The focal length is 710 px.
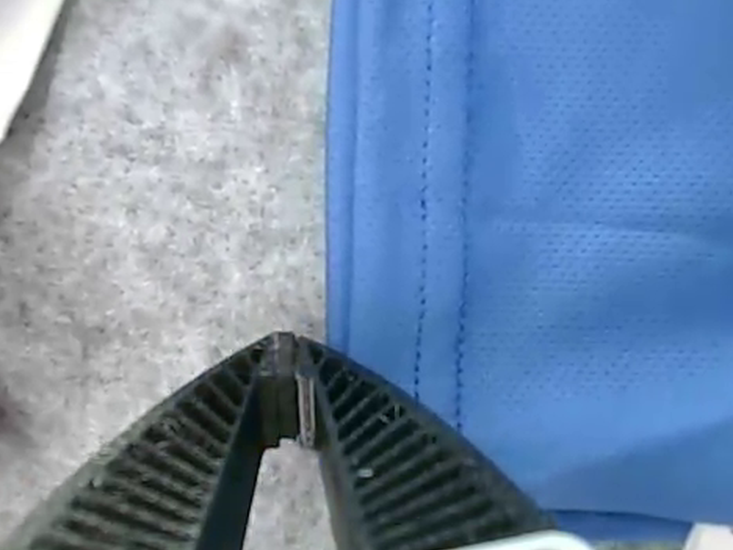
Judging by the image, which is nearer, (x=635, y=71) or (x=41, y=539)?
(x=41, y=539)

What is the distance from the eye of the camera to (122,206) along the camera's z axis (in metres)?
0.125

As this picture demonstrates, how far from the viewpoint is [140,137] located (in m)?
0.123

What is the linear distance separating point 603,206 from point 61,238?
95 mm

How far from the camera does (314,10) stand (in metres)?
0.120

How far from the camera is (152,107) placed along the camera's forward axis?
0.123 metres

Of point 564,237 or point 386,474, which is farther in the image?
point 564,237

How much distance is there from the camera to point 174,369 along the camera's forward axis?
13.0cm

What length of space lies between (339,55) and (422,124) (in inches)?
0.73

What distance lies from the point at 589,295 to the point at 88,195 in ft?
0.293

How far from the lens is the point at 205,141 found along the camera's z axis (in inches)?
4.86

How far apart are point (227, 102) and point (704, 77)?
0.080 metres

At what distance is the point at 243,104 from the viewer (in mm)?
122

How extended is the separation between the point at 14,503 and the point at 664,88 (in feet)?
0.454

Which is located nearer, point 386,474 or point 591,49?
point 386,474

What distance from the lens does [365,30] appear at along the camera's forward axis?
0.391 feet

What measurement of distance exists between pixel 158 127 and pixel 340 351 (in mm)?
51

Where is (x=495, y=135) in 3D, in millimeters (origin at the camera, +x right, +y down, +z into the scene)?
(22, -24, 122)

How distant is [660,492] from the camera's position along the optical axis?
125 mm

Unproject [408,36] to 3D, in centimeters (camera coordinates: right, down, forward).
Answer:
(0.7, -4.0, 12.0)

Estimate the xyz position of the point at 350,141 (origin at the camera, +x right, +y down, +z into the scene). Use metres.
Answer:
(-0.003, -0.023, 0.122)
